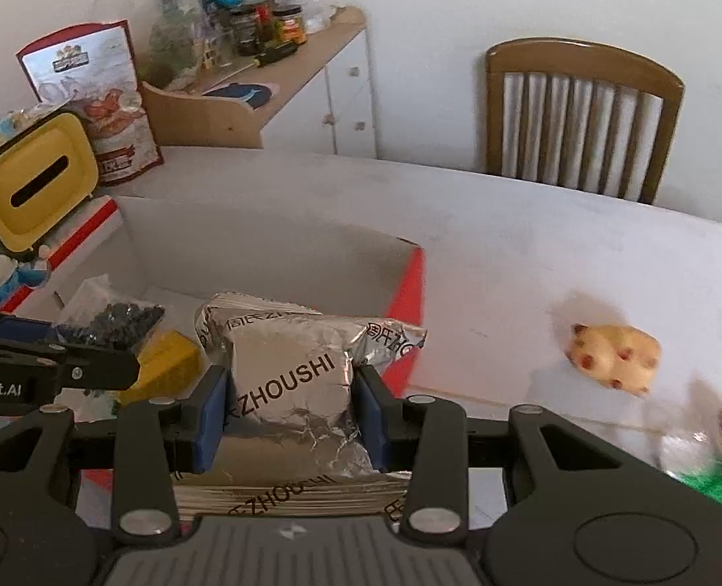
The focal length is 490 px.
Need to know if pixel (566, 239) is further from the camera than pixel (364, 162). Reply YES or NO. -> NO
Need to know if pixel (163, 19) is further from the camera than pixel (139, 97). Reply YES or NO. -> YES
Need to know if pixel (235, 113) is further from the camera than pixel (347, 56). Reply YES or NO. -> NO
